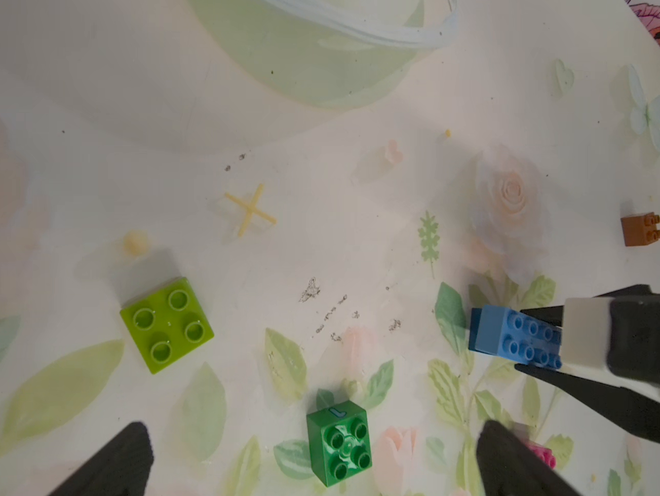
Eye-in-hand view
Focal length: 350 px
Euclidean distance to the square green plastic brick located at x=165, y=319 from fingertips (millimeters): 100
camera depth of the flowered table sheet located at x=49, y=116 (millimeters): 164
alignment offset from the tool axis to the flowered table sheet located at x=49, y=116 (millimeters): left 128, up 65
